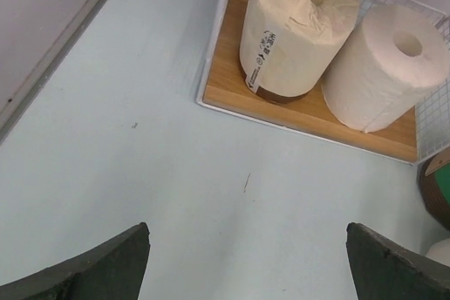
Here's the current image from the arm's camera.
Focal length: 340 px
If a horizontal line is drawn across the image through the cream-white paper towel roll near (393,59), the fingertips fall below it.
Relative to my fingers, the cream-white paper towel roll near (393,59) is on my right.
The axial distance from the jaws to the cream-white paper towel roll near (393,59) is 24 cm.
